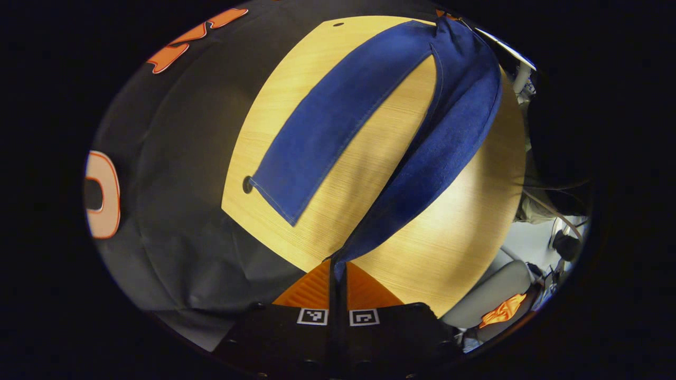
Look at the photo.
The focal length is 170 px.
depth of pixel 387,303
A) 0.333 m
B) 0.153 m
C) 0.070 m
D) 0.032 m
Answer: C) 0.070 m
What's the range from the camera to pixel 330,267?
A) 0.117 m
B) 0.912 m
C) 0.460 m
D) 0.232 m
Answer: A) 0.117 m
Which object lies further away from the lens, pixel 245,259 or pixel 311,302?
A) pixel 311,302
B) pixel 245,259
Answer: B) pixel 245,259
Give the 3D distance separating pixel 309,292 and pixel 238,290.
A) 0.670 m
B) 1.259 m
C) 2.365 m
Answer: A) 0.670 m
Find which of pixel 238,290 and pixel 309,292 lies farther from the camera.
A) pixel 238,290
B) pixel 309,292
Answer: A) pixel 238,290
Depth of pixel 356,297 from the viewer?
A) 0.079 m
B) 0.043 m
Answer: A) 0.079 m
